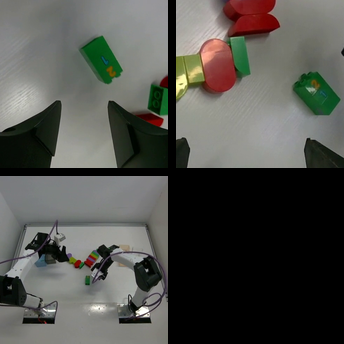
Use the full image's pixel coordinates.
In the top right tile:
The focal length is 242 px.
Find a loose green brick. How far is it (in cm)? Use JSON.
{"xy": [317, 93], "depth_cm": 33.9}
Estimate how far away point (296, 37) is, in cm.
36.1
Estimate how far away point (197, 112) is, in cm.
30.6
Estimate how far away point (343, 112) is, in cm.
39.1
